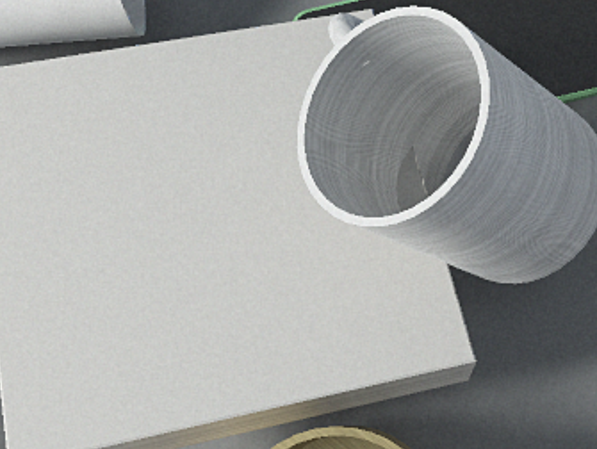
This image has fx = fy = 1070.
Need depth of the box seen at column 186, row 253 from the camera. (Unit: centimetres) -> Around 40.3 cm.
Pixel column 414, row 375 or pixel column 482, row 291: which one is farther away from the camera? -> Pixel column 482, row 291.
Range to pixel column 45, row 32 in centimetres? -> Around 45.7 cm.
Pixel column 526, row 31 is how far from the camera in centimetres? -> Around 47.0 cm.
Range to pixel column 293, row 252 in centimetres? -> Around 40.2 cm.
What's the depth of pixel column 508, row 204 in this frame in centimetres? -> Around 35.1 cm.
